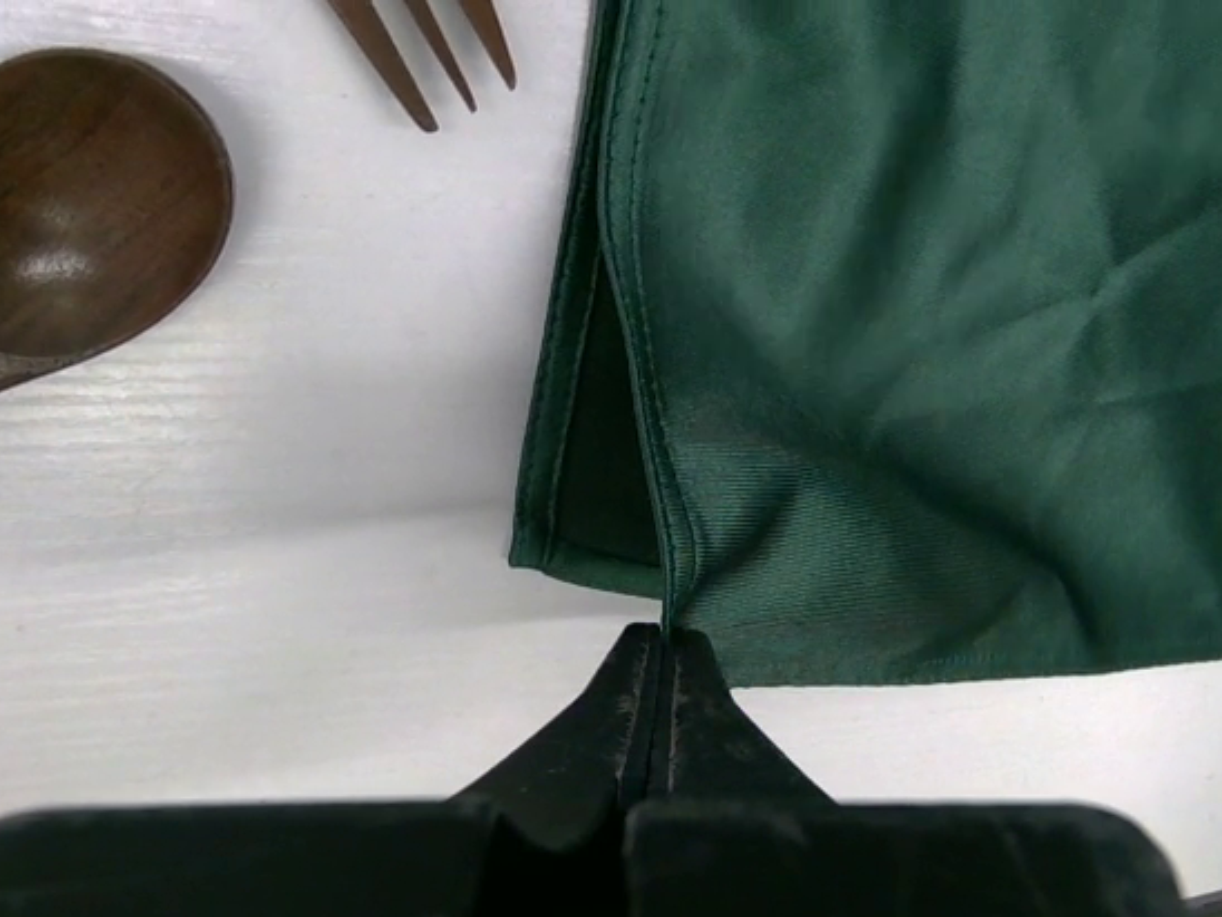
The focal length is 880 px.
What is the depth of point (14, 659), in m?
0.152
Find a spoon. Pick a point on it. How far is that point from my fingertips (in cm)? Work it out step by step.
Where the fingertips would meet: at (667, 643), depth ≈ 14.9 cm
Spoon: at (83, 201), depth ≈ 11.2 cm
Ahead = object depth - fingertip depth = 11.2 - 14.9 = -3.7 cm
Right of the fingertips ≈ -7.4 cm
Down from the fingertips ≈ -6.1 cm
Straight-line distance = √(ahead² + right² + down²) = √((-3.7)² + (-7.4)² + (-6.1)²) = 10.3 cm
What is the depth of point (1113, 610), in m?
0.240
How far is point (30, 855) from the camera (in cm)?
3.3
